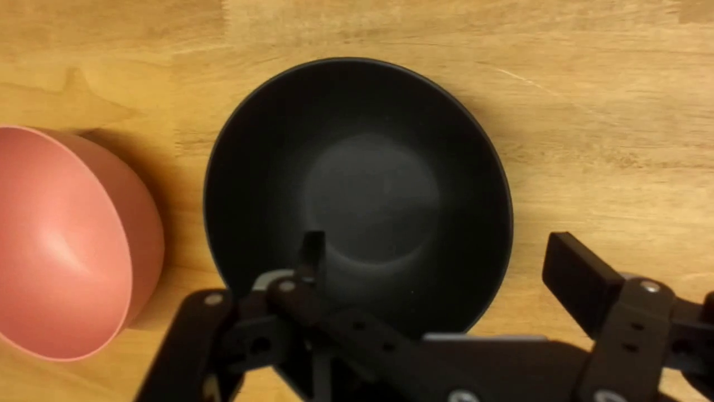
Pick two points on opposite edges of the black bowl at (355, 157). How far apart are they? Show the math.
Real span ~ 17.0 cm
Opposite edges: (211, 156), (512, 226)
Apparent span = sqrt((512 - 211)**2 + (226 - 156)**2) = 309 px
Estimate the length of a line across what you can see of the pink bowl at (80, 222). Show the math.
Real span ~ 16.1 cm
Opposite edges: (81, 138), (81, 358)
Apparent span = 358 - 138 = 220 px
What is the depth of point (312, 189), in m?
0.289
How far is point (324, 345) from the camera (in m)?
0.091
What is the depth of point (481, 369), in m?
0.085
